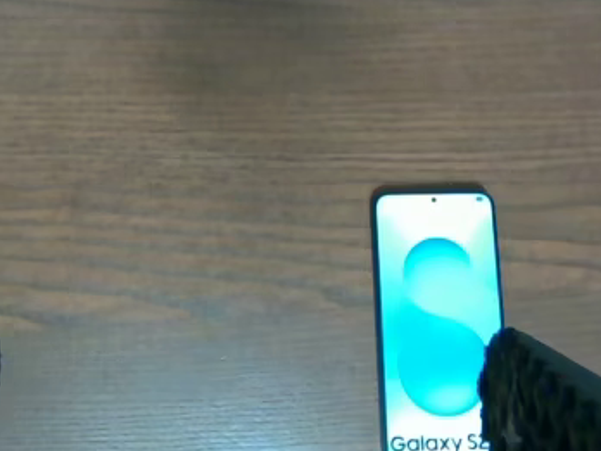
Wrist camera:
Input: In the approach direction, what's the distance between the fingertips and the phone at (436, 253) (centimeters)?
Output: The phone at (436, 253) is 20.7 centimeters ahead.
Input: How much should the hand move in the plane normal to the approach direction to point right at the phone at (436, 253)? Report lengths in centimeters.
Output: It's 11.8 centimeters right and 12.2 centimeters down.
